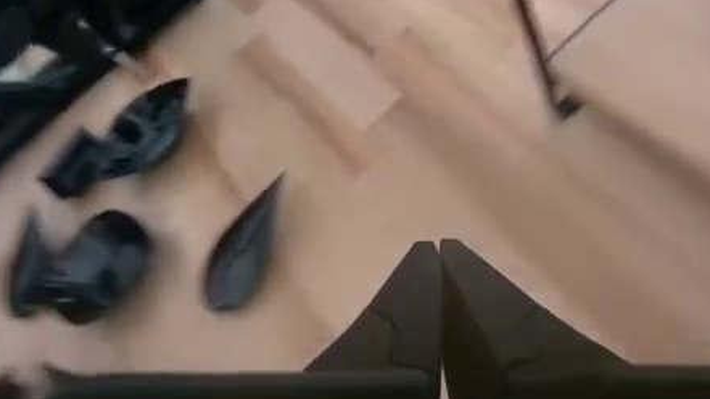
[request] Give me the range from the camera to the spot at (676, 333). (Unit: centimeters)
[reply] 22.6 centimeters or so.
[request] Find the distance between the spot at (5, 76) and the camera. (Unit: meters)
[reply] 0.652 meters from the camera.
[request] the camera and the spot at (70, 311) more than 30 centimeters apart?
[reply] Yes.
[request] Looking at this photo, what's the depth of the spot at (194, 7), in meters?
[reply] I'd say 0.545 meters.
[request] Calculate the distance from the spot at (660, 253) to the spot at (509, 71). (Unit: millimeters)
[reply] Straight line: 147 millimeters.
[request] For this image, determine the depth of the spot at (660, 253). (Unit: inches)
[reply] Somewhere near 9.5 inches.
